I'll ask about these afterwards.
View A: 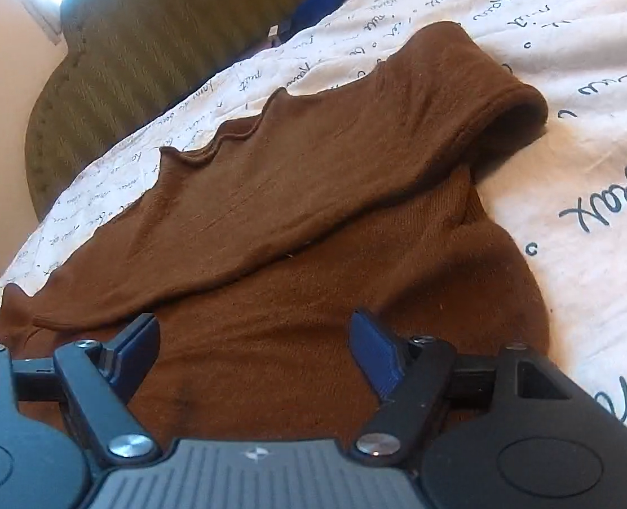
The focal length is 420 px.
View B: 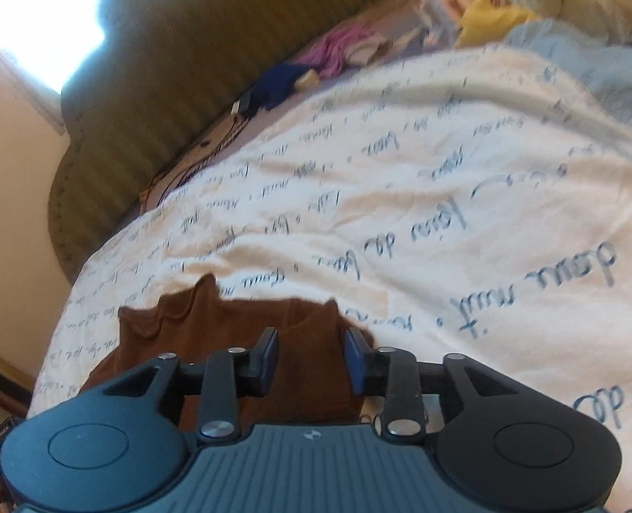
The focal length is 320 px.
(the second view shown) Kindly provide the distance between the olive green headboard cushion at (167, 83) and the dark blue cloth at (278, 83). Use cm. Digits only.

47.4

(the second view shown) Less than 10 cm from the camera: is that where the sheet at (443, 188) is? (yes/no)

no

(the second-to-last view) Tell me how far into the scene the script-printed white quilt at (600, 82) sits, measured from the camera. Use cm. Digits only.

14.4

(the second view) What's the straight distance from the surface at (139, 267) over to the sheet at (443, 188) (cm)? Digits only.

43.4

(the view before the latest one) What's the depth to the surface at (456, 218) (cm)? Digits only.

15.0

